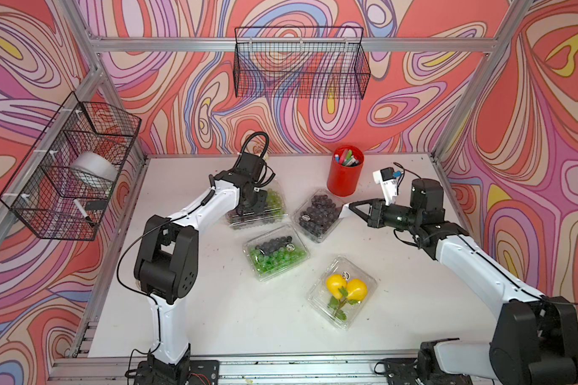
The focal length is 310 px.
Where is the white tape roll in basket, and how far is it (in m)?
(96, 165), 0.754 m
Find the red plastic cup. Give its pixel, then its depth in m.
(346, 166), 1.047 m
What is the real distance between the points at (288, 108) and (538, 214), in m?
0.783
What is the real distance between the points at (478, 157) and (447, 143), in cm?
18.8
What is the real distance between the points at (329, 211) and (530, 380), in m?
0.625
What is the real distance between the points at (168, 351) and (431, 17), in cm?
106.7
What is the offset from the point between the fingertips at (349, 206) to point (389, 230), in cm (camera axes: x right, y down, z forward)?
8.3, 5.6, -6.7
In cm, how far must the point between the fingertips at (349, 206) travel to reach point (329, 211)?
16.8
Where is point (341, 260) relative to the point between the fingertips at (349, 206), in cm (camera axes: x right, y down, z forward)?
-0.8, 16.2, 6.3
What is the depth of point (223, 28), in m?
0.899
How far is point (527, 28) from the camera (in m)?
0.824
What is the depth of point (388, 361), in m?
0.769
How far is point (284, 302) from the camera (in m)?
0.878
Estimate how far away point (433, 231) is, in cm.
62.2
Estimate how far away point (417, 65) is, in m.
0.993
